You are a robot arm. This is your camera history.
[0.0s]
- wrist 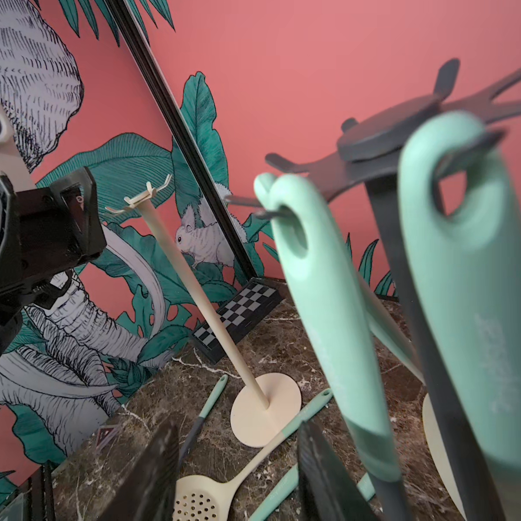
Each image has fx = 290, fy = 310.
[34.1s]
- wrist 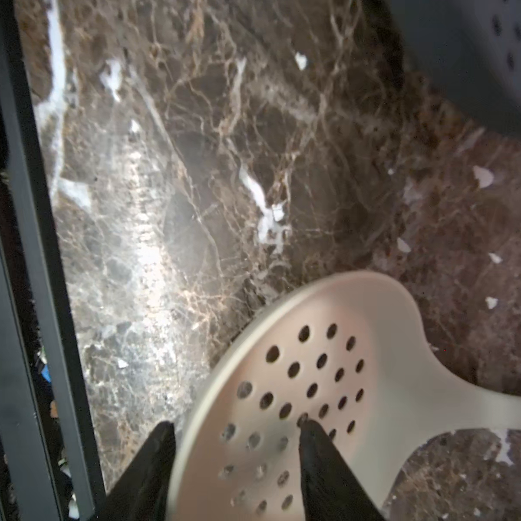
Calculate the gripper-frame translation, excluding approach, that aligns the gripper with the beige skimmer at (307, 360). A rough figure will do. 2 centimetres right, then 2 centimetres up
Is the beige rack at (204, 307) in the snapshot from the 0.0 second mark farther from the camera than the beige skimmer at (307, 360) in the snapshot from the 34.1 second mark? yep
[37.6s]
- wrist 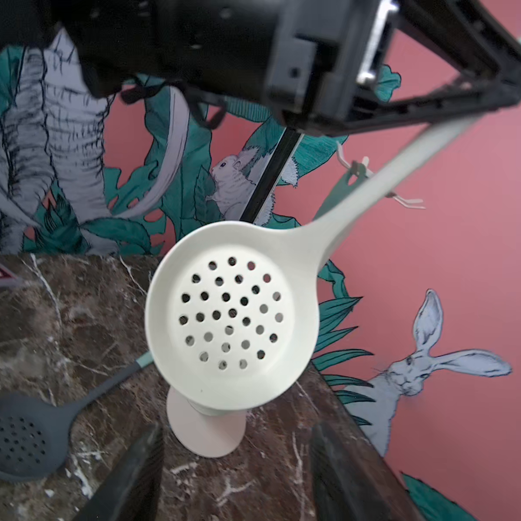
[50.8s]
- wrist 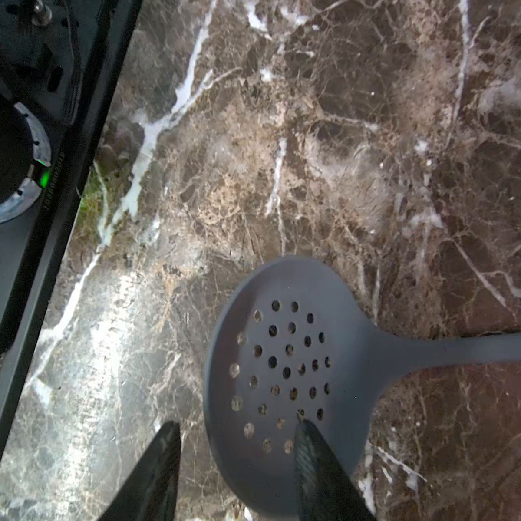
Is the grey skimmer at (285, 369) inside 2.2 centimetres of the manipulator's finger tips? nope
